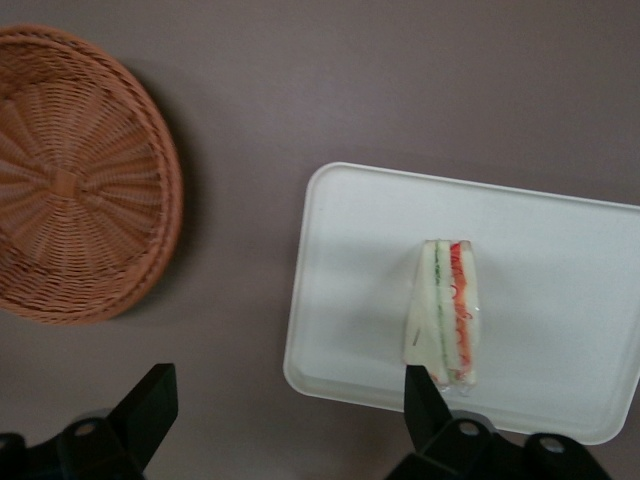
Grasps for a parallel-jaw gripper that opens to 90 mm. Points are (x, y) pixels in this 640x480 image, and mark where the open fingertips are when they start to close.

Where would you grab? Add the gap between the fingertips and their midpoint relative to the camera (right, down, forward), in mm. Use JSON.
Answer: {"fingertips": [[403, 309], [489, 315]], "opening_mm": 87, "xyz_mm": [126, 69, 395]}

